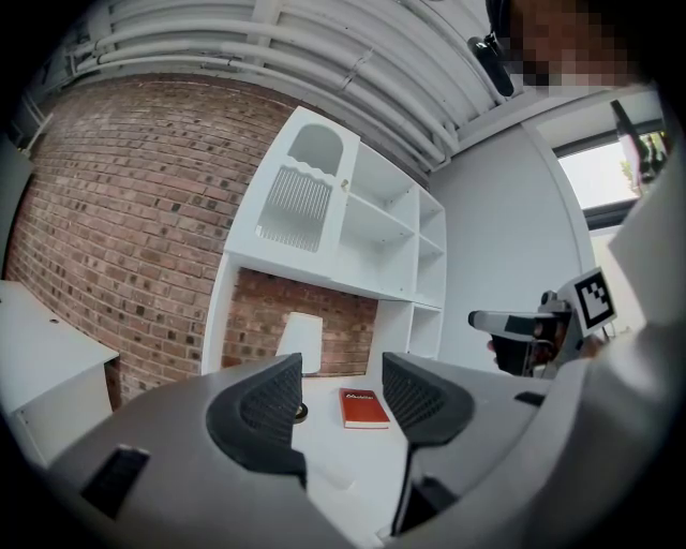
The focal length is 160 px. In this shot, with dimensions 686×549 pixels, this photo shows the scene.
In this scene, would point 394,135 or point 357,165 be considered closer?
point 357,165

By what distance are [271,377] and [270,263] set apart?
1.229 feet

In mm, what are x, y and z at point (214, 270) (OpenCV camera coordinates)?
(-530, -12, 579)

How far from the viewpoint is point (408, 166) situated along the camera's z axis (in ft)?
4.377

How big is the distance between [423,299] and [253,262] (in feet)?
2.358

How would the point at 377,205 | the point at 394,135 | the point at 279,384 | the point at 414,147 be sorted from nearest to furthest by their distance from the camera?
the point at 279,384 < the point at 377,205 < the point at 394,135 < the point at 414,147

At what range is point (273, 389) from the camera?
0.260ft

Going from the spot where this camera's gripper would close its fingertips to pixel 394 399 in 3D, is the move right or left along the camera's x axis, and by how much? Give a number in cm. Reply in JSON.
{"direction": "right", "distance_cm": 3.0}

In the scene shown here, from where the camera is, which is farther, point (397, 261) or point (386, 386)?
point (397, 261)

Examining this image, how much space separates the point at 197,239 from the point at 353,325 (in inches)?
34.02

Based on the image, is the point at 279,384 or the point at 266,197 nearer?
the point at 279,384

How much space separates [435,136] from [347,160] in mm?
1435

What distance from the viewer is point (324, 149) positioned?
51.0cm

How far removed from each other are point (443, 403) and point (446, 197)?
1.739 m

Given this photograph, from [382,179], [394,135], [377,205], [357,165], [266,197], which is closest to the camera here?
[266,197]

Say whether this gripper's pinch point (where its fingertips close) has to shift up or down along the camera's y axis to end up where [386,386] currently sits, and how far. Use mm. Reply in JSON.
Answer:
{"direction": "down", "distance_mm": 31}

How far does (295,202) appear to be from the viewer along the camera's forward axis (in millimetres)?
446

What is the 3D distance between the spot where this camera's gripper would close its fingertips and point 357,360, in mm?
880

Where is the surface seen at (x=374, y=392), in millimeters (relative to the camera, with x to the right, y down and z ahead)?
(161, 584, 679)

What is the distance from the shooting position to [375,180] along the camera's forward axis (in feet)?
2.720

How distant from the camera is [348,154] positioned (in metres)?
0.555

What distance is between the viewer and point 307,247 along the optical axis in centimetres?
45.0

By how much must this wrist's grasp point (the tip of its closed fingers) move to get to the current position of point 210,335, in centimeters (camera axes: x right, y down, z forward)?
(-32.9, 9.8, 21.0)

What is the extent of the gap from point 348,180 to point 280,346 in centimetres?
61.8

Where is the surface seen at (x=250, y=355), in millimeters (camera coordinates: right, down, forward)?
(-399, 359, 612)

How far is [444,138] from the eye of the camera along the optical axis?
0.908m

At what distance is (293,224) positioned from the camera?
1.437 ft
